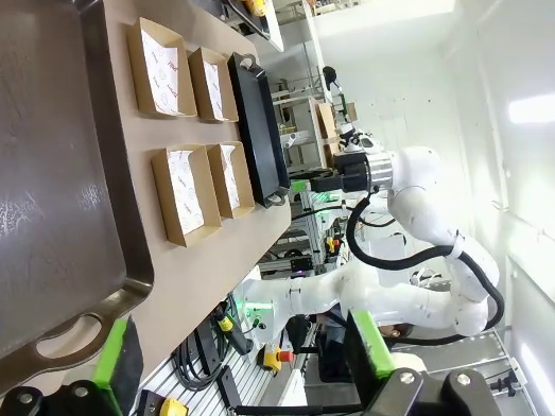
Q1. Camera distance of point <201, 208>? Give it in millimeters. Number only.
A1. 639

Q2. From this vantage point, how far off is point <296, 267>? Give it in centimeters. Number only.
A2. 272.0

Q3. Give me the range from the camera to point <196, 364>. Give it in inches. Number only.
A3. 31.6

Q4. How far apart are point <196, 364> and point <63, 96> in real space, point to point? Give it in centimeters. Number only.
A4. 65.4

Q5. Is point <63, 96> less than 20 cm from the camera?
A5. no

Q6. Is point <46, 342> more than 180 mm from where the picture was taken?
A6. yes

